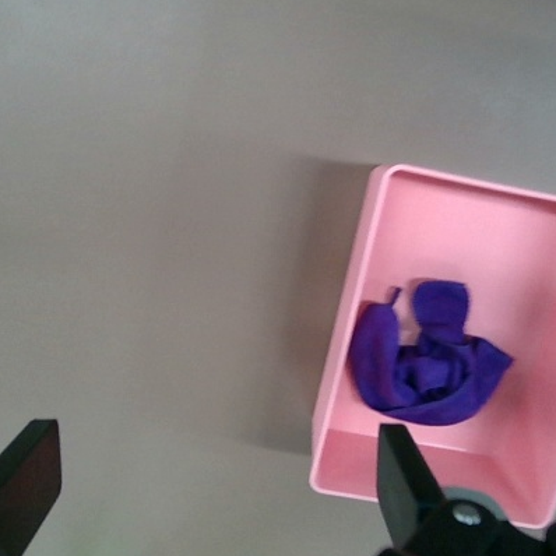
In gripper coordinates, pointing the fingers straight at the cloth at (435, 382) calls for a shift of 19.2cm to the right and 13.0cm down.
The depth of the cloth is 54.8cm.
